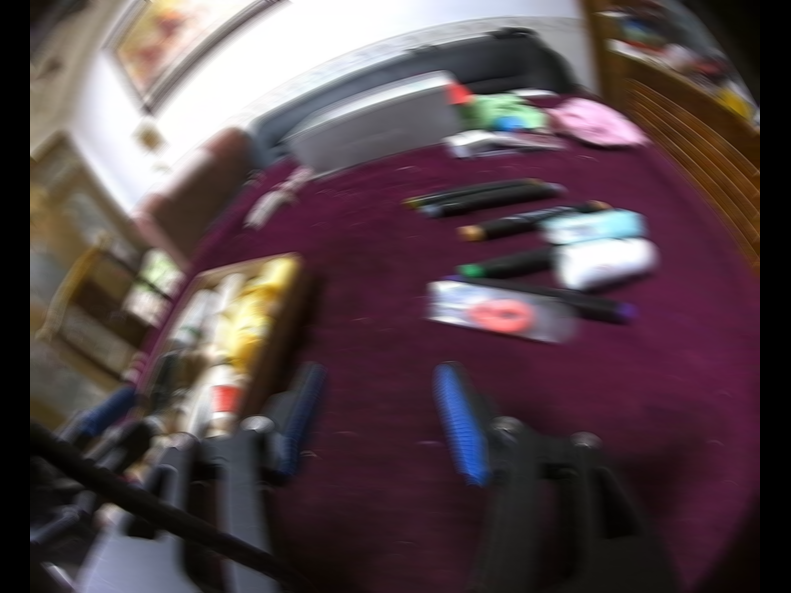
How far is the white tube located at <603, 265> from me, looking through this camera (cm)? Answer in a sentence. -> From the viewpoint of this photo, the white tube located at <603, 265> is 15.2 cm away.
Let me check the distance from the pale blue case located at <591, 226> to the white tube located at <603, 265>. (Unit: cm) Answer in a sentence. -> The actual distance between the pale blue case located at <591, 226> and the white tube located at <603, 265> is close to 3.0 cm.
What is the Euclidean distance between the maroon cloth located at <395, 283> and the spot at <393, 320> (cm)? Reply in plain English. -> Straight-line distance, the maroon cloth located at <395, 283> to the spot at <393, 320>: 4.0 cm.
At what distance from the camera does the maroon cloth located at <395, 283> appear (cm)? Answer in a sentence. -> Looking through the camera, the maroon cloth located at <395, 283> is about 25.4 cm away.
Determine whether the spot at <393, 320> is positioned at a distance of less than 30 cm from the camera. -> yes
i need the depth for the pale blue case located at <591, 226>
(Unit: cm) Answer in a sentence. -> The pale blue case located at <591, 226> has a depth from the camera of 15.8 cm.
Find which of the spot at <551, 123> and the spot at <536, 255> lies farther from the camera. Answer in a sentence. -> Seen from the camera, of the spot at <551, 123> and the spot at <536, 255> the further one is the spot at <551, 123>.
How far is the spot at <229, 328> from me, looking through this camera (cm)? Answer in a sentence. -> The scene depth at the spot at <229, 328> is 25.3 cm.
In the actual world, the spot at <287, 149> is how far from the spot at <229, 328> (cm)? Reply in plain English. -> Straight-line distance, the spot at <287, 149> to the spot at <229, 328>: 148.4 cm.
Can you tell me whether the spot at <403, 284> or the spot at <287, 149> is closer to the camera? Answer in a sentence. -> Between the spot at <403, 284> and the spot at <287, 149>, the lens is nearest to the spot at <403, 284>.
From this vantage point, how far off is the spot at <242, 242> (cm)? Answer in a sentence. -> By my estimate, the spot at <242, 242> is 45.0 cm from the camera.
